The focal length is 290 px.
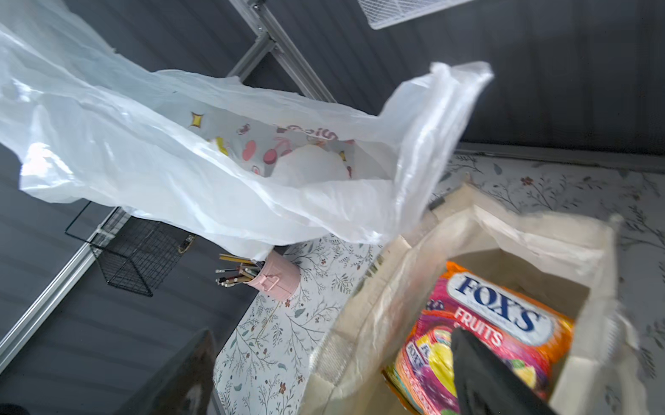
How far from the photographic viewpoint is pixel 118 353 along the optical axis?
68.5 cm

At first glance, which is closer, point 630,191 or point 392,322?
point 392,322

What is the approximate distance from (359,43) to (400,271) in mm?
475

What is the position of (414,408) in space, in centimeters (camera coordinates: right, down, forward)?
(7.9, 17.9, 28.9)

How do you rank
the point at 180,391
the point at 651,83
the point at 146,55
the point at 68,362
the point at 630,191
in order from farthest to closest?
the point at 68,362 > the point at 146,55 > the point at 630,191 > the point at 651,83 > the point at 180,391

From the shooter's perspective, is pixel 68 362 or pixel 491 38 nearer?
pixel 491 38

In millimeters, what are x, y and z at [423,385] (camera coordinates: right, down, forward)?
(87, 157, 287)

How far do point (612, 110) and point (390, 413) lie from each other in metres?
0.498

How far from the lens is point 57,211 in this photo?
555 mm

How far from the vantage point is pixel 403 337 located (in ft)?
1.096

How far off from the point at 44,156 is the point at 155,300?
625mm

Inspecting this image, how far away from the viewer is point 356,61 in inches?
24.94

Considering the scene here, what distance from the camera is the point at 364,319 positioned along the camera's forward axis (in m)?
0.303

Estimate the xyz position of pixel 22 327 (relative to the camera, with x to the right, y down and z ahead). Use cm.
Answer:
(-57.8, 20.7, 55.8)

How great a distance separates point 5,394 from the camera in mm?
583

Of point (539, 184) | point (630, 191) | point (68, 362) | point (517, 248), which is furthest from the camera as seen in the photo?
point (68, 362)

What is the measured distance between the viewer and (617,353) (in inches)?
6.90

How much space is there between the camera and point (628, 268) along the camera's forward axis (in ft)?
1.205

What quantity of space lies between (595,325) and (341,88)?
2.322 feet

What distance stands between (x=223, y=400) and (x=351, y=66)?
77.5 centimetres

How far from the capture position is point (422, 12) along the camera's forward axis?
296 mm

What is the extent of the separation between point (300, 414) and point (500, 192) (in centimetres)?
46.3

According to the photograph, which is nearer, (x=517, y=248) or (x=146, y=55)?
(x=517, y=248)
